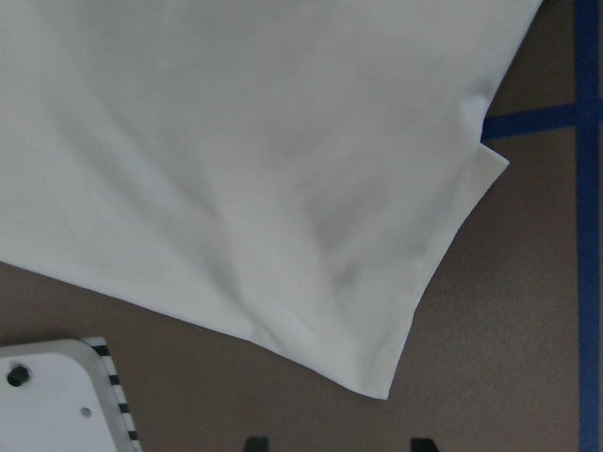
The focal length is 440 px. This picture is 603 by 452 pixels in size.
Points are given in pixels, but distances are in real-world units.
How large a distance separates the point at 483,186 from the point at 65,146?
0.657 ft

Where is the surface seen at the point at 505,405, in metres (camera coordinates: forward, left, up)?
(0.229, -0.107, -0.095)

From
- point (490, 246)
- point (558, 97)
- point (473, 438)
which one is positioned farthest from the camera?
point (473, 438)

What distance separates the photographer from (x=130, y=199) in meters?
0.216

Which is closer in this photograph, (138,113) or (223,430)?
(138,113)

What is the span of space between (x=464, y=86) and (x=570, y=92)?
4.5 cm

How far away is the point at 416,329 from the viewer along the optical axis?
0.728 ft

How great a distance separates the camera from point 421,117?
19.1cm

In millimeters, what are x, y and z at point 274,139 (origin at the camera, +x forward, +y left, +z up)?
(202, 13, 39)

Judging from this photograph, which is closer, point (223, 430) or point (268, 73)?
point (268, 73)

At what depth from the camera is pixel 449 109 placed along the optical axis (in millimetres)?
188

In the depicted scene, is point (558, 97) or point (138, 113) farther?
point (138, 113)

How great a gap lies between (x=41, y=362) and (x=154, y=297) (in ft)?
0.258

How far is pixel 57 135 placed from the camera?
0.213 meters

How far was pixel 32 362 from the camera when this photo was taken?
0.243 meters

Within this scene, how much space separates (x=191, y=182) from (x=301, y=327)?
0.300 feet

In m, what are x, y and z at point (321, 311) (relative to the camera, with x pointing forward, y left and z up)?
(0.221, -0.010, -0.044)

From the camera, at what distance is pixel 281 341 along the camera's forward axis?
0.745ft

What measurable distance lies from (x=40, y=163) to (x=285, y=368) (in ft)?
0.540

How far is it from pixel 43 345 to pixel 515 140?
0.268 meters

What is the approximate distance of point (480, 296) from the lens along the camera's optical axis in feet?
0.699

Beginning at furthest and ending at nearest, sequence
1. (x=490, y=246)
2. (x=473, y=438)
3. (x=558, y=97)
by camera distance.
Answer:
1. (x=473, y=438)
2. (x=490, y=246)
3. (x=558, y=97)

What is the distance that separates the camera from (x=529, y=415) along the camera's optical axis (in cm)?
22.9
